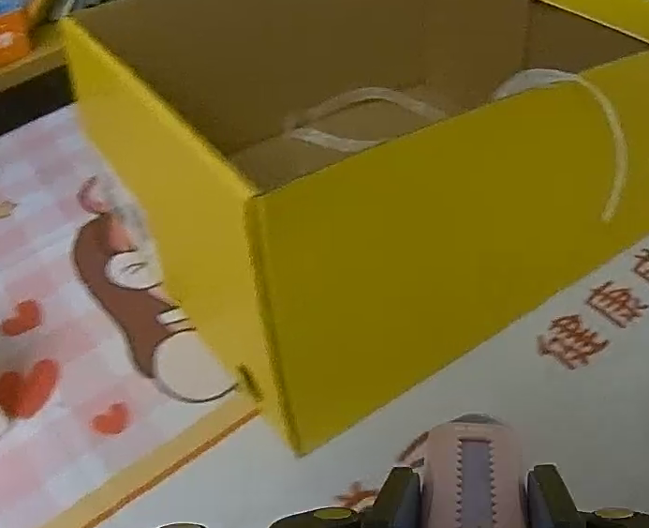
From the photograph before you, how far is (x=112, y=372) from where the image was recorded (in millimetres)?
302

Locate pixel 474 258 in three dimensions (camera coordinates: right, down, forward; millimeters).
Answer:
(55, -2, 256)

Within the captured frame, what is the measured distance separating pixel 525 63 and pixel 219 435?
273 millimetres

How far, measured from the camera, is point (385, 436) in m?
0.26

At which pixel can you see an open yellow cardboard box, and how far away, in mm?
(440, 229), 235 mm

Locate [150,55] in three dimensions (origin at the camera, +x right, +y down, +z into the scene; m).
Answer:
(-0.097, -0.111, 0.359)

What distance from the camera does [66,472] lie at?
0.862 feet

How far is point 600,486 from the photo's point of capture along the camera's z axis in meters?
0.24

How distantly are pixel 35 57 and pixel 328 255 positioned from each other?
403 mm

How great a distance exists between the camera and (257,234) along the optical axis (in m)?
0.19

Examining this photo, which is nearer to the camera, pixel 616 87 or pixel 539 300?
pixel 616 87

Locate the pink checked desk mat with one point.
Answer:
(37, 323)

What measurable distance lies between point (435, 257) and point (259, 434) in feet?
0.32

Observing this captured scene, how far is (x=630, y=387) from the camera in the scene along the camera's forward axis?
26.9cm

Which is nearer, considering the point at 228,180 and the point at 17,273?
the point at 228,180

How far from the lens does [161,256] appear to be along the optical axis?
31.2cm

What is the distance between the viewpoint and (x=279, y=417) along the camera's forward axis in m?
0.25

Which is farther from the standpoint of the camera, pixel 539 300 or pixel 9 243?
pixel 9 243

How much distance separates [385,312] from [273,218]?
6.9 cm
